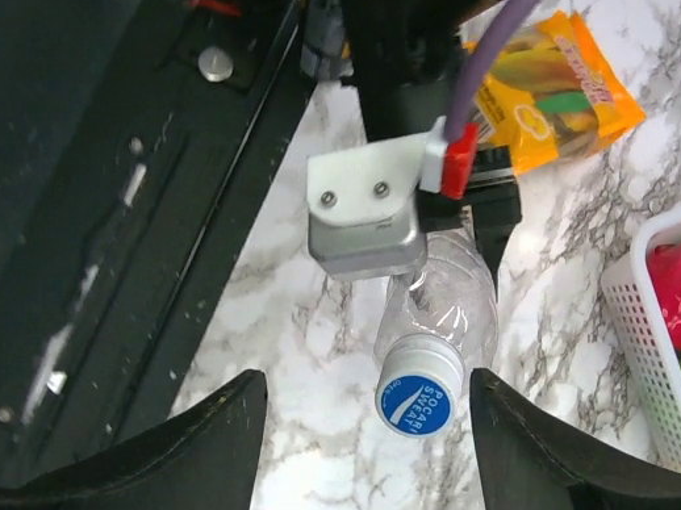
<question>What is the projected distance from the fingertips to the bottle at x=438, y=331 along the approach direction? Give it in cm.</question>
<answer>4.6 cm.</answer>
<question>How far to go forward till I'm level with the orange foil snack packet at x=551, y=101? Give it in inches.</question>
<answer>13.5 in.</answer>
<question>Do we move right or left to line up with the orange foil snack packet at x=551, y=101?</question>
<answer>Right.</answer>
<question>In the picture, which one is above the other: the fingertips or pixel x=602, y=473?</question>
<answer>The fingertips.</answer>
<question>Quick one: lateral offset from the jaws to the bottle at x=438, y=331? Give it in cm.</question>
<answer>Right by 2.7 cm.</answer>
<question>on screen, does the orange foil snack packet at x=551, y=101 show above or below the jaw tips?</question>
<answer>Above.</answer>
